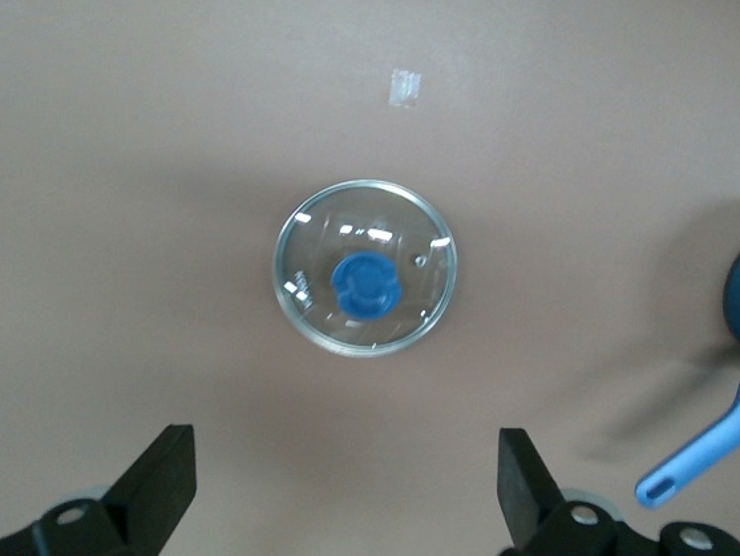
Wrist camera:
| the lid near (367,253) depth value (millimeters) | 443 |
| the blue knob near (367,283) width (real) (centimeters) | 5.3 |
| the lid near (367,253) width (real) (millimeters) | 172 |
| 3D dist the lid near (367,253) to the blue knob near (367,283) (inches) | 1.0 |
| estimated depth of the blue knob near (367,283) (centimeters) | 43.9 |
